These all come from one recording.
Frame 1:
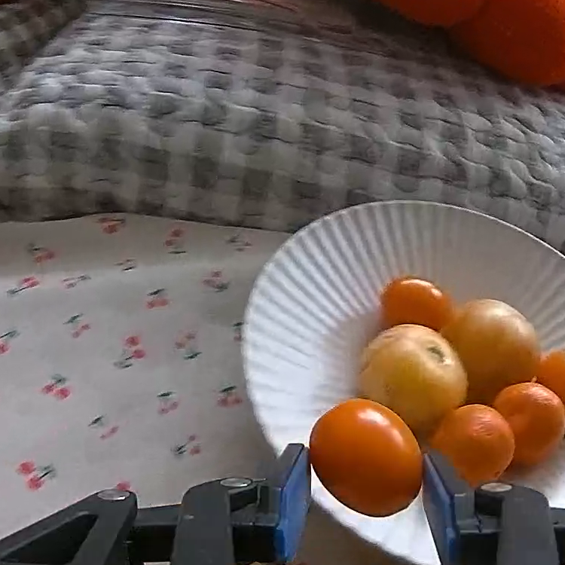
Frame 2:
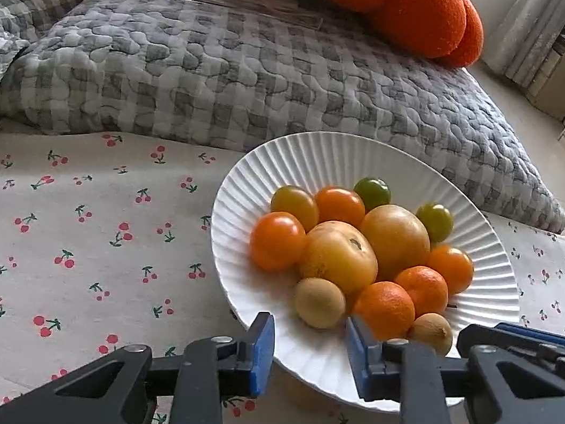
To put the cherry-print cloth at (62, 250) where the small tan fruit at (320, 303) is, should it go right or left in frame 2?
right
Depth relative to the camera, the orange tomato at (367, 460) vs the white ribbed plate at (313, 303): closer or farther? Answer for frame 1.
closer
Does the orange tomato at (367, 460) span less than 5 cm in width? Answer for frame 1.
yep
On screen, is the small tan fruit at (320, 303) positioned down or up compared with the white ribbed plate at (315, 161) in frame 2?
down
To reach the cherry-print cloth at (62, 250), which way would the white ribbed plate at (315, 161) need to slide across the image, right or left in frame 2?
left
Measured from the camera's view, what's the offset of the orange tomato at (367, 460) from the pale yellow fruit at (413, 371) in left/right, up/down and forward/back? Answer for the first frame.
left 2.0 cm, down 1.7 cm and back 8.9 cm
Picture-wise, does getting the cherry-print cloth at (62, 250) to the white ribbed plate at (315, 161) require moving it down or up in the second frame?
up
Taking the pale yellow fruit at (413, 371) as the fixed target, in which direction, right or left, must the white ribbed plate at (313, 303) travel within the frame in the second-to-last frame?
right
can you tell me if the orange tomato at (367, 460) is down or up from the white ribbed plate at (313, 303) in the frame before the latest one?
down
